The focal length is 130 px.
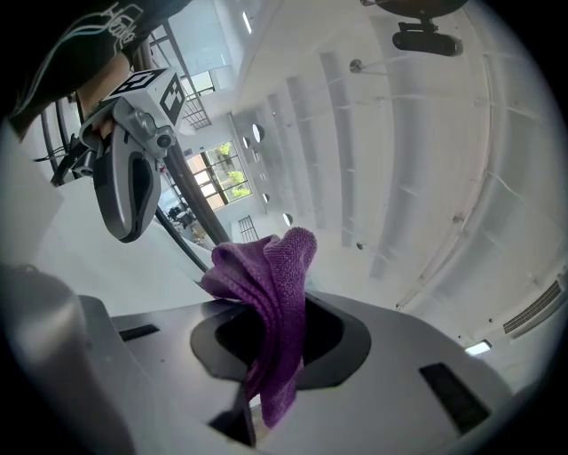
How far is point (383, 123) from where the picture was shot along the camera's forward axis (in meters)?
1.785

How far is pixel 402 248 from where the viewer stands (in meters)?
2.479

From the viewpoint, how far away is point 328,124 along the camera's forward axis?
2990 mm

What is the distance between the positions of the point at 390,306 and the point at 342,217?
315.3 cm

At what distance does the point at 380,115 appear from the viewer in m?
1.753

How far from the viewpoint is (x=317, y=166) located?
4.152 m

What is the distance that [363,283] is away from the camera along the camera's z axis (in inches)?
150.29

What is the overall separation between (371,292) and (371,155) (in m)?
3.935

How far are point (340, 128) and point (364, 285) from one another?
468.7 centimetres

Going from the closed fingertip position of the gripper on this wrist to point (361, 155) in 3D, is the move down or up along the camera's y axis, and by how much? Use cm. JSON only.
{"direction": "up", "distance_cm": 166.3}

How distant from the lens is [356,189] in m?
3.280

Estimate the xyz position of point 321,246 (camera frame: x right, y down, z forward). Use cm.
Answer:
(163.8, 98.5, 557.0)

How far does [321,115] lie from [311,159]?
1488 millimetres

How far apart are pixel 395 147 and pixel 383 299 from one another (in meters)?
4.063

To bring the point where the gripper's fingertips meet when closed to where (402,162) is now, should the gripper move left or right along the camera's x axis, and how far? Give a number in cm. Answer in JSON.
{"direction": "right", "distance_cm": 216.7}

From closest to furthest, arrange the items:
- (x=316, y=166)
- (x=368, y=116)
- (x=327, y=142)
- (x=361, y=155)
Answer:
(x=368, y=116) → (x=361, y=155) → (x=327, y=142) → (x=316, y=166)

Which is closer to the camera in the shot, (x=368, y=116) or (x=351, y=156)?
(x=368, y=116)

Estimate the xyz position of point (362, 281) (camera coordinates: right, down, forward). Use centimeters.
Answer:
(264.7, 193.2, 389.3)

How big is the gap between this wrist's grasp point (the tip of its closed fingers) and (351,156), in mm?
3745

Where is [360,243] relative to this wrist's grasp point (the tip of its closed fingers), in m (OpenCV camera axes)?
(1.767, 0.409, 2.673)

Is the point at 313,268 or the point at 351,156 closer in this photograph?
the point at 351,156

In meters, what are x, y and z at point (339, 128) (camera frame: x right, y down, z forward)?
(1.403, -2.396, 2.791)

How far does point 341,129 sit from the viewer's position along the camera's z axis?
2777mm

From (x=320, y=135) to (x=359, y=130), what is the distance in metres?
1.310

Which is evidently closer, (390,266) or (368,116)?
(368,116)

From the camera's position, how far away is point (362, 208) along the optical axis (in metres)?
3.341

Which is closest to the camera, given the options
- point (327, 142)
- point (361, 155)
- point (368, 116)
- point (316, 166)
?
point (368, 116)
